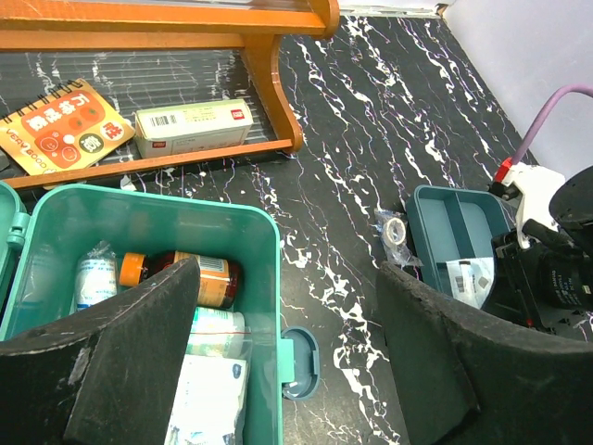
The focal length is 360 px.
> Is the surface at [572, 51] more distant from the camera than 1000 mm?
no
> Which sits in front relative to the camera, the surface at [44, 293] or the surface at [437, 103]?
the surface at [44, 293]
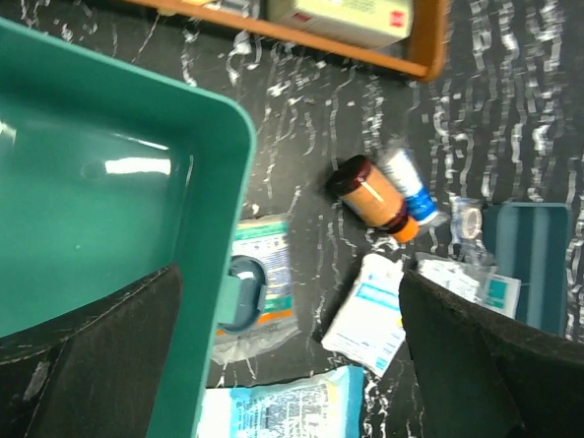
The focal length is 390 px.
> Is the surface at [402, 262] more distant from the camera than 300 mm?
yes
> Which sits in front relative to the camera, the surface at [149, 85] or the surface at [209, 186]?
the surface at [149, 85]
